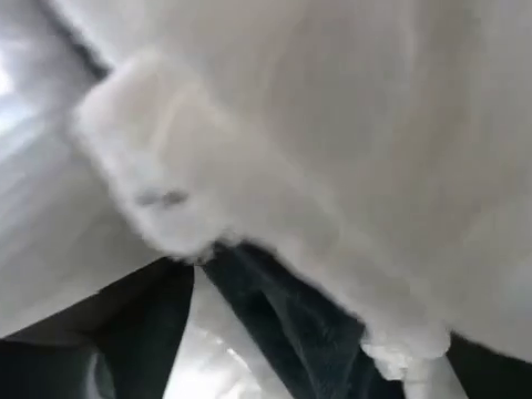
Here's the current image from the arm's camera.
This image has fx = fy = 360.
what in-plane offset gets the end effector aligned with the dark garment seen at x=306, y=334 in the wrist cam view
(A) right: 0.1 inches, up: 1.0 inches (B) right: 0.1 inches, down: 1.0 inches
B
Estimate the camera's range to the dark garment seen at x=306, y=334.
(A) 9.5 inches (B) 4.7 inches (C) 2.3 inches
B
